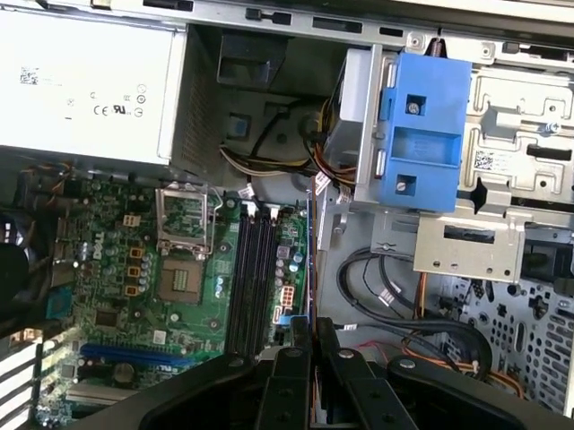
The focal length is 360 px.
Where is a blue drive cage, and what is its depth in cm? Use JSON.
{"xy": [423, 109], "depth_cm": 18.9}
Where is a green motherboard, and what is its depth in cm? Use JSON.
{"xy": [142, 313], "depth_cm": 34.3}
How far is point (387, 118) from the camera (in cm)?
19.5
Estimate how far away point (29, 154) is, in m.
0.236
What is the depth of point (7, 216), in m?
0.242
